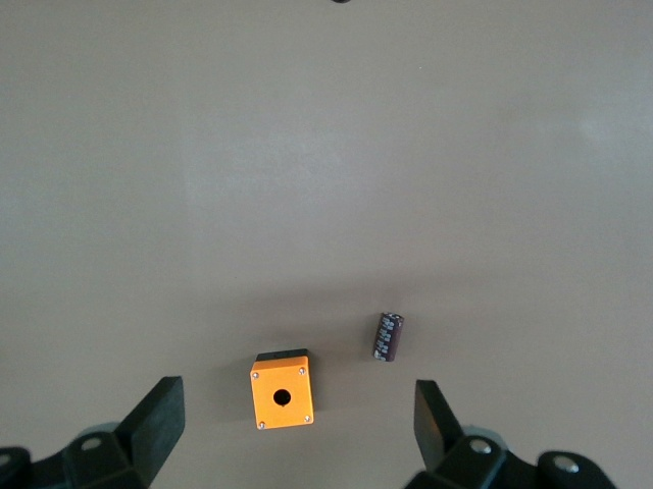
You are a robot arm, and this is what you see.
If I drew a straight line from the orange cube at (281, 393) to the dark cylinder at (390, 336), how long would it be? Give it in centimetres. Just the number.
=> 16.1
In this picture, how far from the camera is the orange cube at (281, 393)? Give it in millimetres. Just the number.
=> 506
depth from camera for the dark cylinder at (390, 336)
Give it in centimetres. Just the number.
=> 53.1
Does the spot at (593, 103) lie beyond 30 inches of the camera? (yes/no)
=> No
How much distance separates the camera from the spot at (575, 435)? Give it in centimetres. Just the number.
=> 58.1
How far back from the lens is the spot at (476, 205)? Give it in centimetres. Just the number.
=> 54.8
